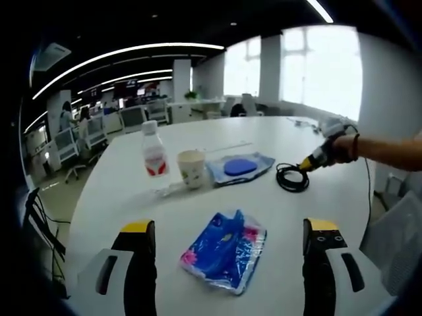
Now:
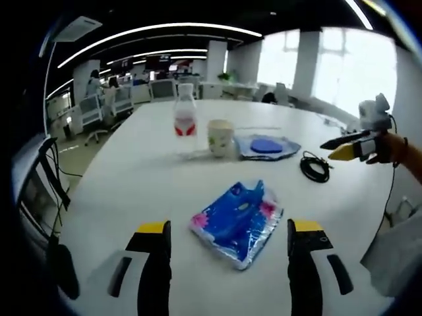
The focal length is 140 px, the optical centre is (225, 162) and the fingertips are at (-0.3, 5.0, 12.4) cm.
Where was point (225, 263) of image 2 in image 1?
[220, 293]
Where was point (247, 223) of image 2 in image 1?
[234, 252]
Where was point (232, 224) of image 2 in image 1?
[219, 256]
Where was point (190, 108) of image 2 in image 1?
[158, 146]
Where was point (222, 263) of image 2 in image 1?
[217, 293]
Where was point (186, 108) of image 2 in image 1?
[154, 146]
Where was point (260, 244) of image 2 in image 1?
[250, 269]
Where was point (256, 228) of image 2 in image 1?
[244, 254]
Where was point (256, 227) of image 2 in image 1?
[243, 253]
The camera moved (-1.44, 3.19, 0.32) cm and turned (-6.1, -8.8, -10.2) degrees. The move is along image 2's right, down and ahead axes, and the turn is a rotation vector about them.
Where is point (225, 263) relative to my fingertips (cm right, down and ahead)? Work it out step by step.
Same point in image 1: (220, 293)
Lens distortion: too large to triangulate
Depth: about 15.0 cm
Right of the camera: about 0.0 cm
Down from the camera: about 13.4 cm
From the fingertips = (right, down, depth) - fingertips = (0.0, 13.4, 15.0) - (-0.3, 5.0, 12.4) = (0.3, 8.4, 2.6) cm
Between the fingers? no
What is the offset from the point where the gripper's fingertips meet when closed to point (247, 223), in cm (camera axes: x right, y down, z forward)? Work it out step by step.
Same point in image 1: (234, 252)
Lens distortion: too large to triangulate
Depth: about 19.3 cm
Right of the camera: about 3.3 cm
Down from the camera: about 9.1 cm
From the fingertips = (right, down, depth) - fingertips = (3.3, 9.1, 19.3) - (-0.3, 5.0, 12.4) = (3.6, 4.1, 6.9) cm
Between the fingers? no
